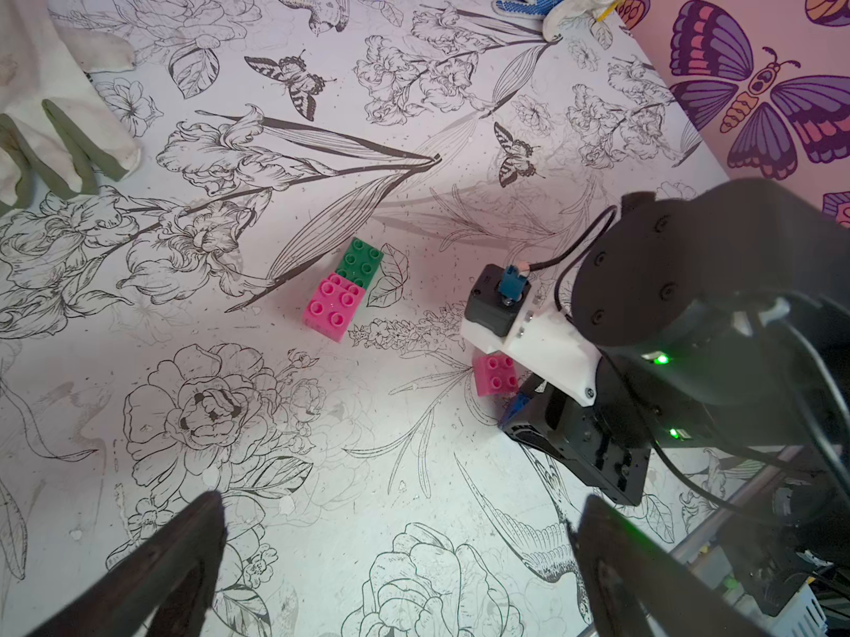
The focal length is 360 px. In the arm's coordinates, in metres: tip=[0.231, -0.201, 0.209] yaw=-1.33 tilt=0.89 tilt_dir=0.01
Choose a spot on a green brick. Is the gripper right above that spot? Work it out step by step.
Green brick: pixel (363, 261)
Going straight down, the gripper lands at: (334, 485)
Offset right in the picture ~ 0.012 m
Offset up in the picture ~ 0.169 m
Picture right, in the arm's axes = (cos(yaw), sin(yaw)) = (cos(-1.33), sin(-1.33)) = (0.238, -0.971)
Picture up, in the arm's axes = (-sin(yaw), cos(yaw)) = (0.971, 0.238)
Move = offset right * picture right + offset up * picture up = 0.012 * (0.238, -0.971) + 0.169 * (0.971, 0.238) = (0.167, 0.029) m
Target = tip + move = (0.231, -0.201) + (0.167, 0.029) = (0.398, -0.172) m
Length of the move = sqrt(0.167**2 + 0.029**2) = 0.169 m
Lined up (within 0.02 m)? 0.169 >= 0.02, so no
